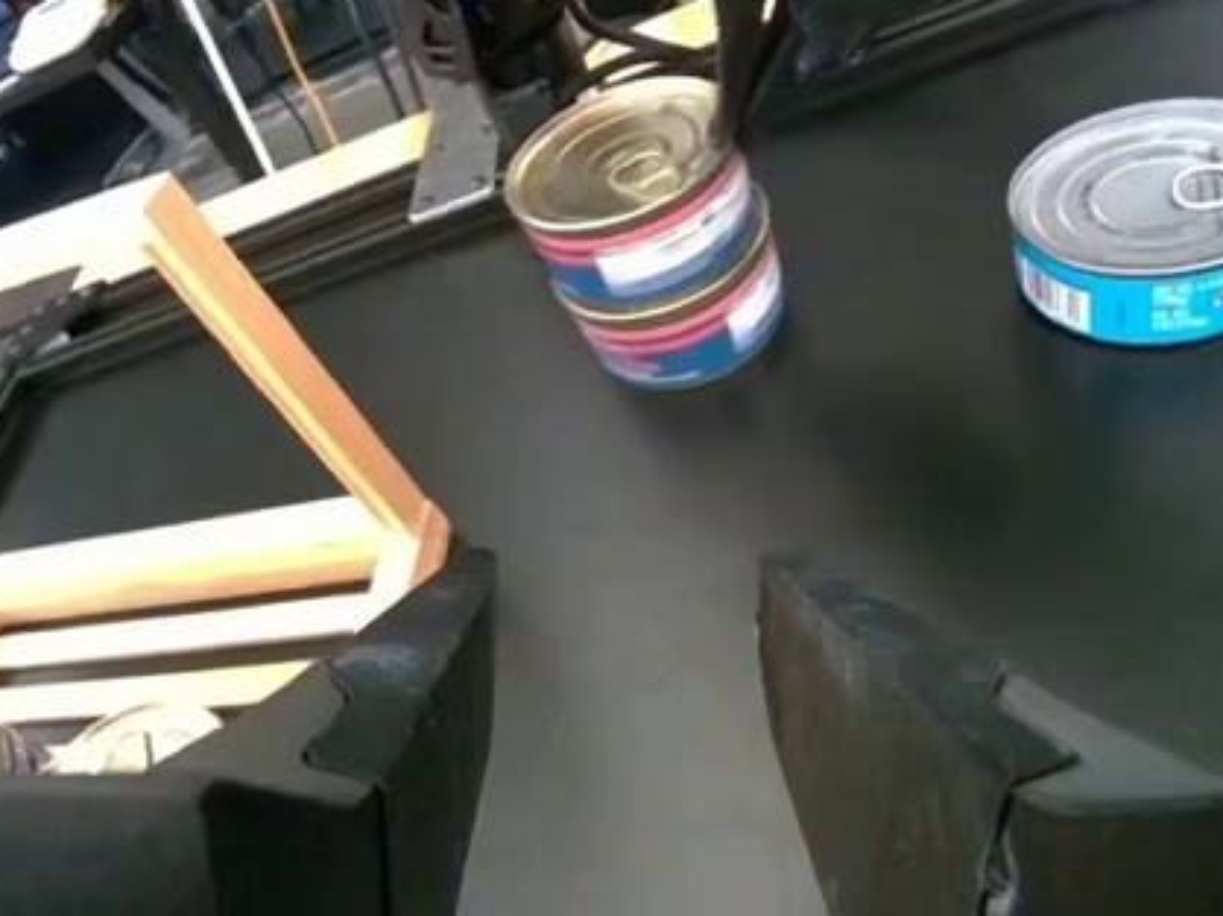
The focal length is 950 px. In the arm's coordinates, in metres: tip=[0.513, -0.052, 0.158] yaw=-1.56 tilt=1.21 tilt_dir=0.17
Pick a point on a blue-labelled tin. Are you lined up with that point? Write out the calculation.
Blue-labelled tin: at (1168, 218)
Where the gripper would land, going straight down: below the image
Error right in the image ≈ 0.139 m
Error up in the image ≈ 0.183 m
Image right, in the arm's axes = (cos(yaw), sin(yaw)) = (cos(-1.56), sin(-1.56)) = (0.011, -1.000)
Image up, in the arm's axes = (-sin(yaw), cos(yaw)) = (1.000, 0.011)
Move = error right × image right + error up × image up = 0.139 × (0.011, -1.000) + 0.183 × (1.000, 0.011) = (0.185, -0.137) m
New position = tip + move = (0.513, -0.052) + (0.185, -0.137) = (0.698, -0.189) m
Distance to move = √(0.185² + (-0.137)²) = 0.230 m
Lined up (within 0.02 m)? 0.230 ≥ 0.02, so no
